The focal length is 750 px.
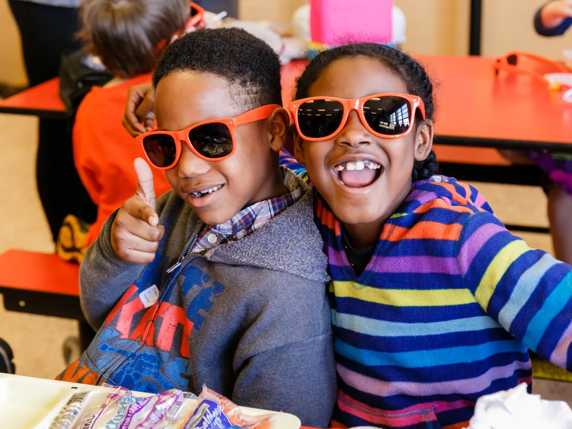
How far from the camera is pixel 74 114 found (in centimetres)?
235

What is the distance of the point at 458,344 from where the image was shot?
3.50ft

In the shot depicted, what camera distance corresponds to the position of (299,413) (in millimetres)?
1130

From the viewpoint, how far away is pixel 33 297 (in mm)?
2060

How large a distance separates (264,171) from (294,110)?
156 millimetres

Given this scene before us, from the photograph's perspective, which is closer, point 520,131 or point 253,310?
point 253,310

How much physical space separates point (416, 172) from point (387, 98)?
0.22m

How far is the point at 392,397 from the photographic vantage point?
1136 mm

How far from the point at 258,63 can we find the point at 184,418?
626 mm

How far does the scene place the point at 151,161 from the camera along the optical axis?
1.24 m

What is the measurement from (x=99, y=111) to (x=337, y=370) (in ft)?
3.71

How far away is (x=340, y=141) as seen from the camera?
3.60ft

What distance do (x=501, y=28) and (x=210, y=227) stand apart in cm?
376

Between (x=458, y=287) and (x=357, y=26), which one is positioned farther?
(x=357, y=26)

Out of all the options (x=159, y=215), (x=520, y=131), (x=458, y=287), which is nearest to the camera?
(x=458, y=287)

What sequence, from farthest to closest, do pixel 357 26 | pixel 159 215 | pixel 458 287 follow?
pixel 357 26 → pixel 159 215 → pixel 458 287

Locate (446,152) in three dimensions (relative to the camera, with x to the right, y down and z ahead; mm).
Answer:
(584, -226, 2689)

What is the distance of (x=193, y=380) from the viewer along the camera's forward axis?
1.21 metres

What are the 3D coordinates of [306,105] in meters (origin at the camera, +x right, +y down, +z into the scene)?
(0.03, -0.16, 1.11)

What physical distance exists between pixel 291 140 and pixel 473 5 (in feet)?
10.6

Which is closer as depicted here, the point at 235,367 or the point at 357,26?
the point at 235,367

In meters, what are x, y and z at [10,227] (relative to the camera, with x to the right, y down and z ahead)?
(-1.35, 0.06, 3.71)

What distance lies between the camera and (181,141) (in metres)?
1.18
